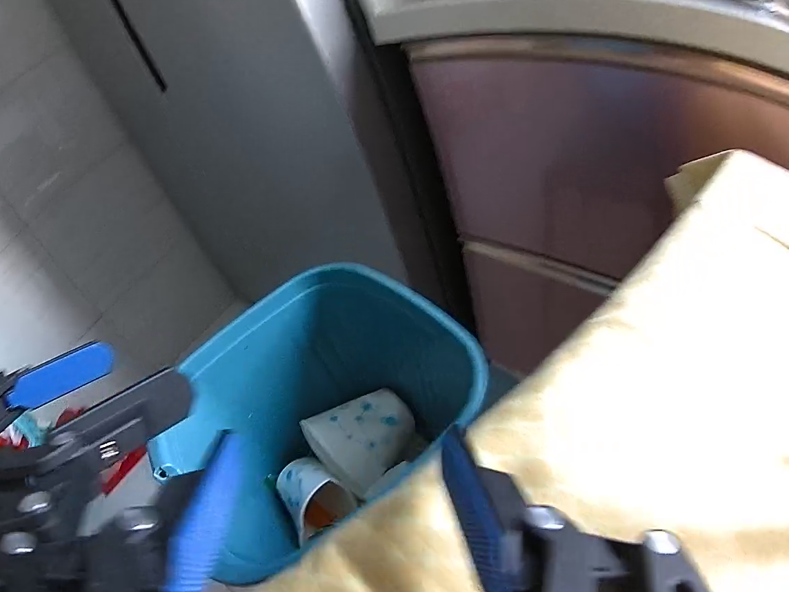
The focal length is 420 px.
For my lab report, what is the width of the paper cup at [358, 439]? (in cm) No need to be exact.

The paper cup at [358, 439] measures 9 cm across.

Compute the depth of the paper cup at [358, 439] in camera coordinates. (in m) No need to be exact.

From where the picture was taken, the paper cup at [358, 439] is about 0.34 m away.

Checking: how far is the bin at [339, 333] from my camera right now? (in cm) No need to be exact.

The range from the camera to the bin at [339, 333] is 35 cm.

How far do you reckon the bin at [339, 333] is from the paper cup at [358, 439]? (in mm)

In the real scene, the bin at [339, 333] and the paper cup at [358, 439] are separated by 90 mm, point to point.

